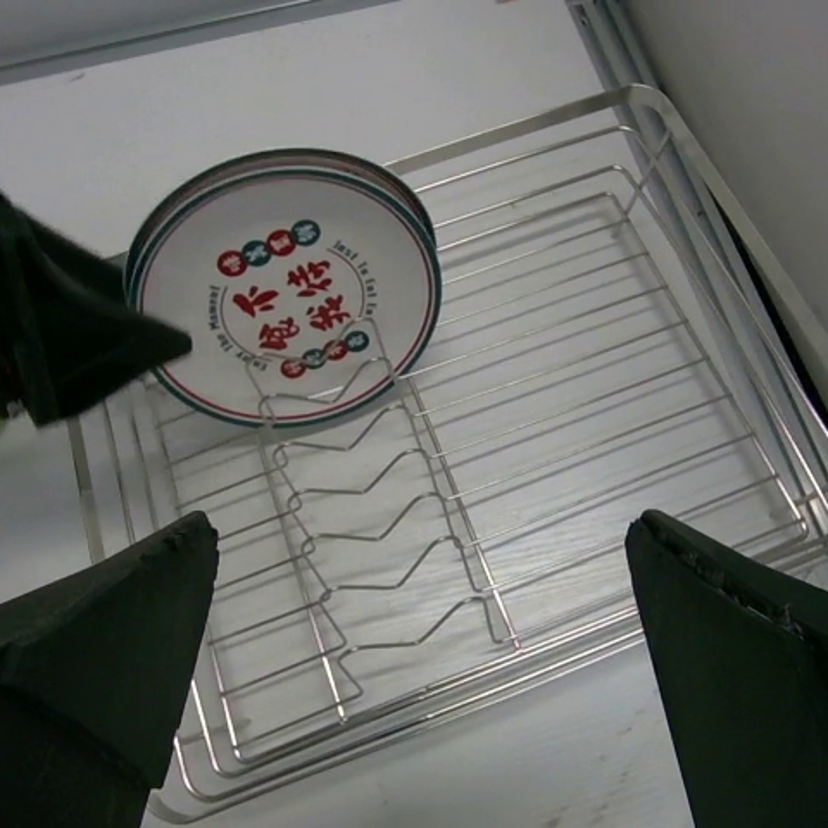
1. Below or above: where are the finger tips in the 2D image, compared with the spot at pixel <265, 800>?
above
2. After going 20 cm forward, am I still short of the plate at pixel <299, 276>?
yes
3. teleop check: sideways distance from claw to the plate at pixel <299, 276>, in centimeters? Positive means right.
-6.9
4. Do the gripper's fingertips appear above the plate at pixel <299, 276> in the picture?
no
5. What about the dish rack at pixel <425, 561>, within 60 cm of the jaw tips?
yes
